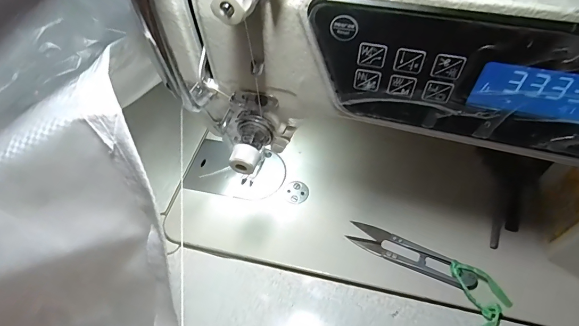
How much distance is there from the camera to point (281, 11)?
6.15 inches

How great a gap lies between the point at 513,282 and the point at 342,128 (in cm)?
20.2

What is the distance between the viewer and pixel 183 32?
184 mm

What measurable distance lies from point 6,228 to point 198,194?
7.03 inches

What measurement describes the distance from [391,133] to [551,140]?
20.8 centimetres

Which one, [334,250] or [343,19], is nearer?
[343,19]

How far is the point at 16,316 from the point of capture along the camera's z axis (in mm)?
201

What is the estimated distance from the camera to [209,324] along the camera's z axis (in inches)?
10.56

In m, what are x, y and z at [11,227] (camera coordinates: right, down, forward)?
(-0.129, 0.030, 0.164)

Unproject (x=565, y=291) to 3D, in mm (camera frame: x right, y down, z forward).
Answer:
(208, 96, 265)

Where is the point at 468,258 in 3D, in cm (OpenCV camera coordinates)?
(14.6, 7.7, 28.7)

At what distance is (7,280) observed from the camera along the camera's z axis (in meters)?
0.17

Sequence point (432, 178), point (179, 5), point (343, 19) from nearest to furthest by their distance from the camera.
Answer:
1. point (343, 19)
2. point (179, 5)
3. point (432, 178)

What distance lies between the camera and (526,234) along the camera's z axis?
296mm

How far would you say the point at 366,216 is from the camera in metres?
0.32

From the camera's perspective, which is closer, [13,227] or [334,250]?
[13,227]

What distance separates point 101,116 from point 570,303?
0.33m

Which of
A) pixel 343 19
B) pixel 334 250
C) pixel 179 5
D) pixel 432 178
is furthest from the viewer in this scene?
pixel 432 178

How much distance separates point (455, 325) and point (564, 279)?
9.4 cm

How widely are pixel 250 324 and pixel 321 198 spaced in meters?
0.12

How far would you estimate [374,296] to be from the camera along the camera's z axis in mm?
276

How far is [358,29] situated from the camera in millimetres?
147

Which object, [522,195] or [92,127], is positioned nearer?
[92,127]
